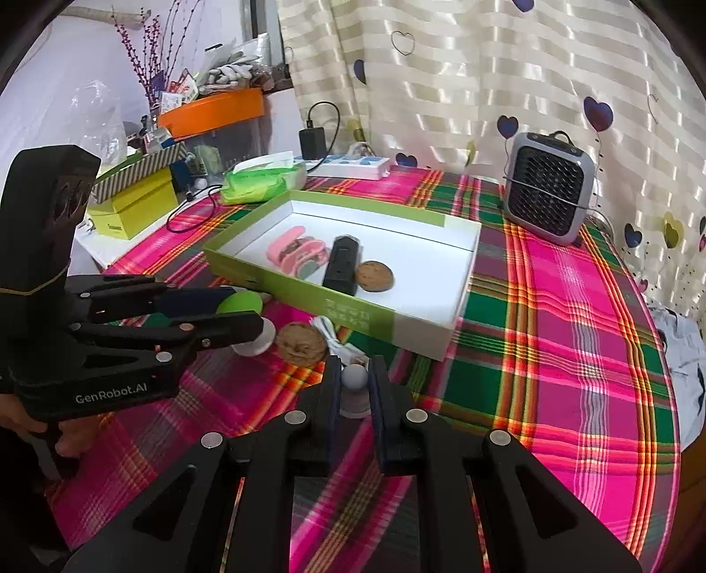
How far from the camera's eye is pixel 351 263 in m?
0.227

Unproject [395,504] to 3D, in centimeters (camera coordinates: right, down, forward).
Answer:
(2.2, 10.9, 10.9)

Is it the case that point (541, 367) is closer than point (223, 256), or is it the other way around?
point (541, 367)

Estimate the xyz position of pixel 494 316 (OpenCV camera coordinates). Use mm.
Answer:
(117, 17, 200)

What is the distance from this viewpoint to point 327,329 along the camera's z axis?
0.624 ft

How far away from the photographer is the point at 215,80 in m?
0.387

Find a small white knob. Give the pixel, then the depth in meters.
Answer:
(355, 379), 0.112 meters

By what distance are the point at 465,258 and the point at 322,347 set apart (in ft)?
0.563

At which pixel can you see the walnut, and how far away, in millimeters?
(302, 344), 167 millimeters

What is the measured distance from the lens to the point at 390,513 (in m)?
0.105

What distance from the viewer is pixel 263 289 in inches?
8.96

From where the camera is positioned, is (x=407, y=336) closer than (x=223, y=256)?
Yes

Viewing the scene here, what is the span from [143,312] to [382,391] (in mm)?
155

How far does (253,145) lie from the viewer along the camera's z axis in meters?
0.581

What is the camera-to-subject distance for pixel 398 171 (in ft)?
1.599

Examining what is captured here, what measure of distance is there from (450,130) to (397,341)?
0.440 meters

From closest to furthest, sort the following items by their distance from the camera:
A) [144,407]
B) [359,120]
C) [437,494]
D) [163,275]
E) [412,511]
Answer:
[437,494] < [412,511] < [144,407] < [163,275] < [359,120]

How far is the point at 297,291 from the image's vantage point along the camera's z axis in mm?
201

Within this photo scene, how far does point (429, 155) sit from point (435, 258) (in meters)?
0.334
